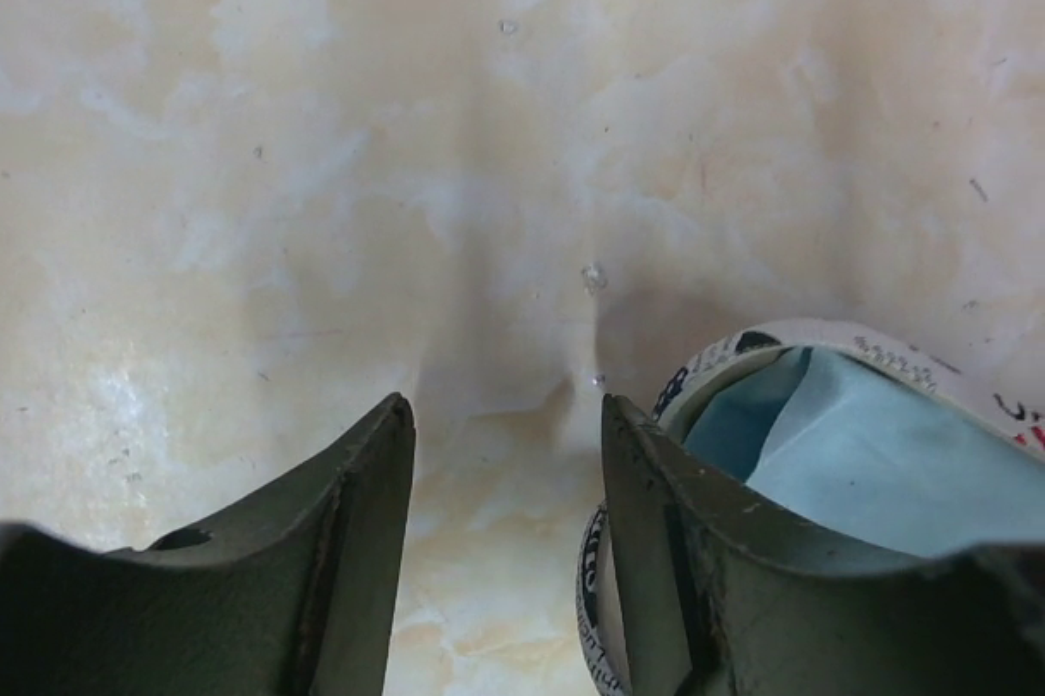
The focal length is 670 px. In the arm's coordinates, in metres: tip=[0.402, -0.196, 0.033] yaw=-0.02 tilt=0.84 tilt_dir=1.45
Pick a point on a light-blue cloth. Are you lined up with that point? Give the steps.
Light-blue cloth: at (832, 439)
Where the gripper would land, going straight down: (502, 404)
Offset right in the image ≈ 0.065 m
Offset up in the image ≈ -0.004 m
Image right, in the arm's axes = (cos(yaw), sin(yaw)) = (cos(-0.02), sin(-0.02)) = (1.000, -0.020)
Image up, in the arm's axes = (-sin(yaw), cos(yaw)) = (0.020, 1.000)
Move = offset right · image right + offset up · image up = 0.065 · (1.000, -0.020) + (-0.004) · (0.020, 1.000) = (0.065, -0.005) m
Goal = tip + move = (0.402, -0.196) + (0.065, -0.005) = (0.467, -0.201) m
Distance to move = √(0.065² + (-0.005)²) = 0.065 m
Lined up (within 0.02 m)? 0.065 ≥ 0.02, so no
